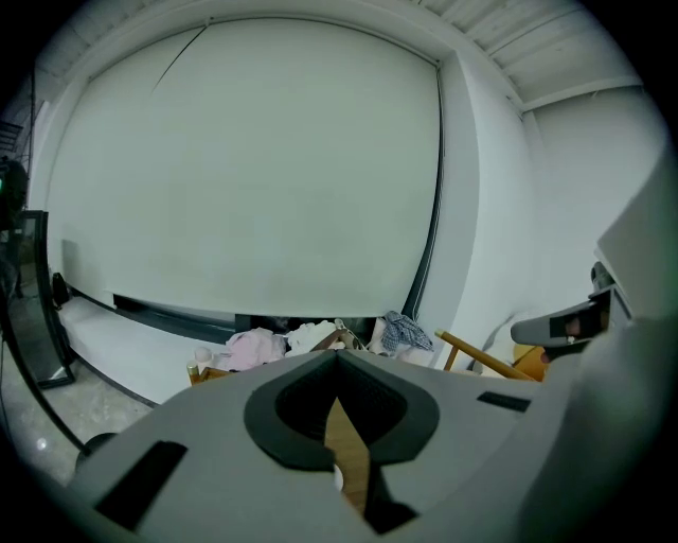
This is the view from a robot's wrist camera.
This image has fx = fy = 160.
<question>in the picture how much farther away the spot at (424, 320) is than the spot at (325, 331)</question>
<answer>0.124 m</answer>
<question>If I'm looking through this camera, how far away is the spot at (381, 344)?</question>
<answer>0.761 m</answer>
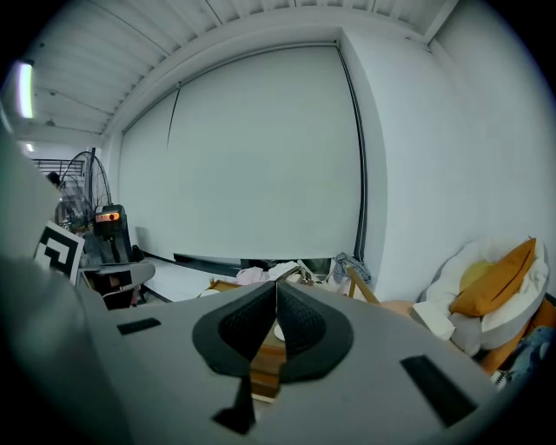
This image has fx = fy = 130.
<question>If I'm looking through this camera, how far away is the spot at (257, 285)?</question>
<answer>0.097 m</answer>
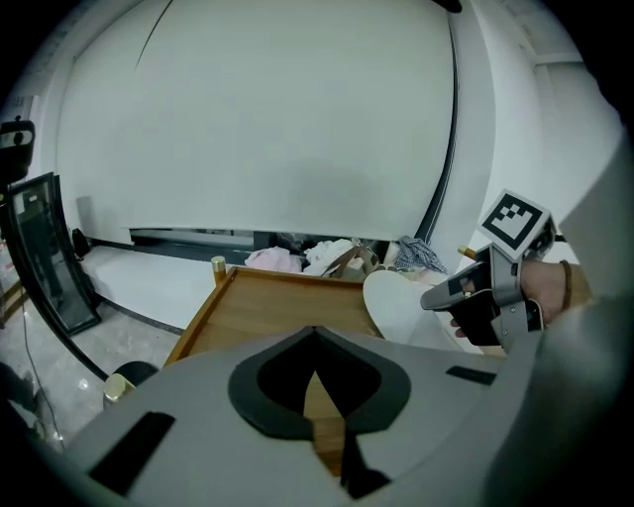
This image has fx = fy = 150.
<question>If I'm looking through this camera, how far away is the spot at (439, 189)?</question>
<answer>0.626 m</answer>
